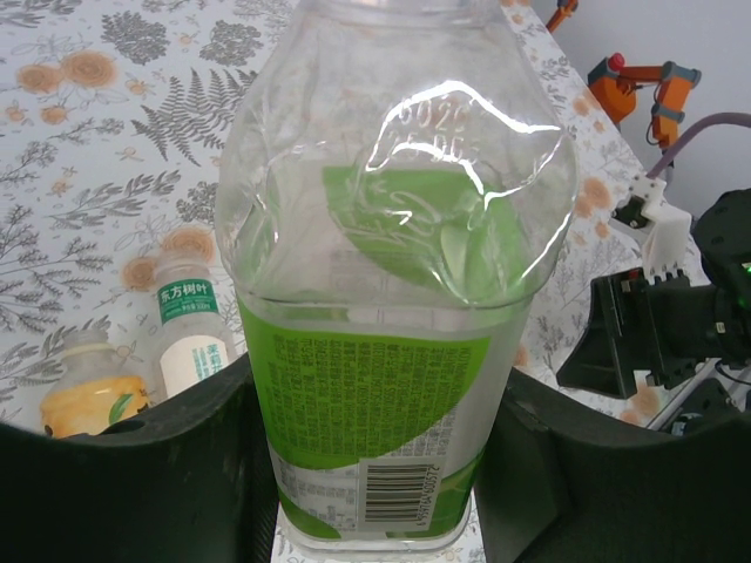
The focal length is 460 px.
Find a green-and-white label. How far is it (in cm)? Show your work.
Position in the image: (189, 296)
Endpoints: (160, 304), (214, 293)
Apparent size = sqrt((214 - 160)^2 + (304 - 293)^2) = 55 px
True size: about 3.9 cm
Depth = focal length * true size / apparent size = 460 * 3.9 / 55 = 32.6 cm
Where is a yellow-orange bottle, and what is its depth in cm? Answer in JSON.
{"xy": [100, 392], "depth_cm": 28.4}
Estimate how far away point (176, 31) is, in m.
0.462
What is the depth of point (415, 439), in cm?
8.4
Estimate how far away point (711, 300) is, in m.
0.329
